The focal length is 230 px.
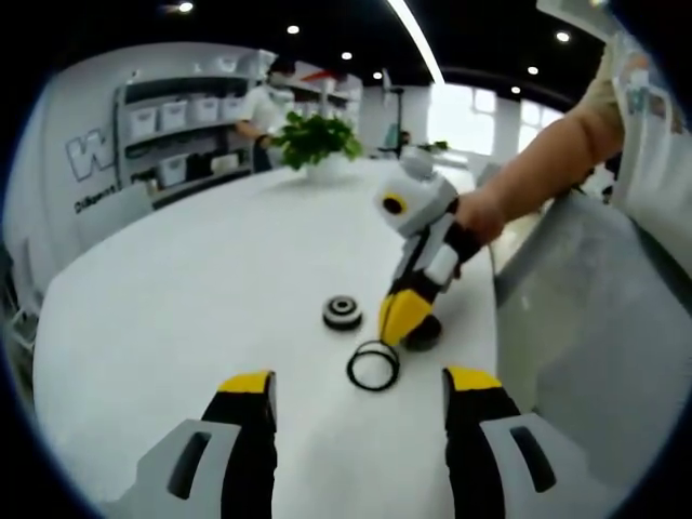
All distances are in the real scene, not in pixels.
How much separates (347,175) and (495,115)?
467.4 cm

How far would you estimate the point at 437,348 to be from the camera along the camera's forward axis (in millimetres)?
214

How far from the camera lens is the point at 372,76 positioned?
12.773 feet

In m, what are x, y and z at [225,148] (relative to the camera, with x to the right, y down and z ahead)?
(-1.575, -1.433, 2.221)

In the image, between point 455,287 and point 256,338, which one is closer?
point 256,338

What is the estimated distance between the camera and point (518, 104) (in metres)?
2.986

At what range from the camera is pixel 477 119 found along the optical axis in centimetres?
359.0

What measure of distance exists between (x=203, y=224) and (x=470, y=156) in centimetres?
501.6

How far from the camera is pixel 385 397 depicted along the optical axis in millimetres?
171

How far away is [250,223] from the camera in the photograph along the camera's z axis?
19.90 inches

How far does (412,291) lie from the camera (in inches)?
7.14

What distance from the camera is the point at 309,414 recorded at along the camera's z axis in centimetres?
15.5

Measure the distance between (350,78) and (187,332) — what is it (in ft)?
15.762

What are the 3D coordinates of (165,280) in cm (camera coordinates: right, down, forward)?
(-32.8, 2.5, 30.0)

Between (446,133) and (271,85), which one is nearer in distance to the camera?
(271,85)

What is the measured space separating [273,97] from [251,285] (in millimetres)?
1674

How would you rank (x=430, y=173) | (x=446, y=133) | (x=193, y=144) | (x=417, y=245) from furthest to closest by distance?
1. (x=446, y=133)
2. (x=193, y=144)
3. (x=417, y=245)
4. (x=430, y=173)

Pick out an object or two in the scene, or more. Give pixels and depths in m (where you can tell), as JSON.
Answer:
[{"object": "green plant", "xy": [314, 138], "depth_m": 0.724}, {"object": "thin black rubber ring", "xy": [373, 367]}]
